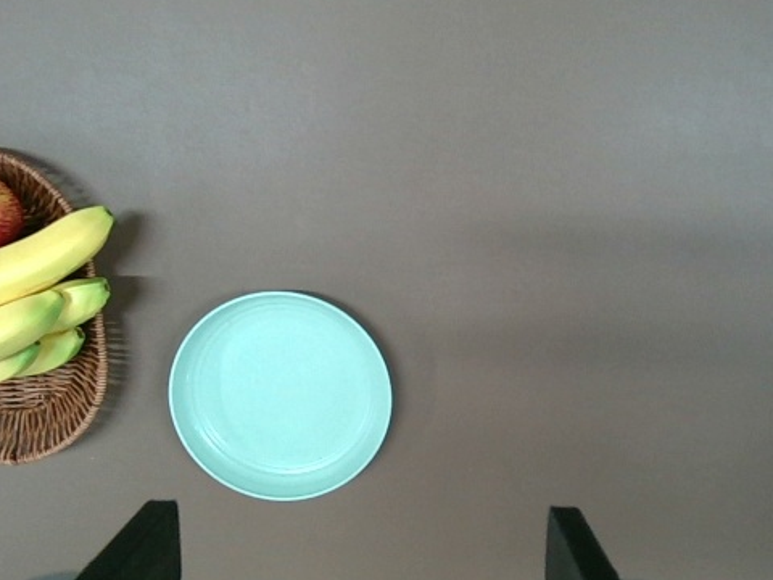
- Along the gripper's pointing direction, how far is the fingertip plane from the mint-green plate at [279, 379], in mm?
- 409 millimetres from the fingertips.
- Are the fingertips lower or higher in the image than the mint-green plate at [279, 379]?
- The fingertips are lower in the image.
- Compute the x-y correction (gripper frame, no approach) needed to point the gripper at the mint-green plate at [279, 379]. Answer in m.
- Go 0.106 metres left and 0.042 metres down.
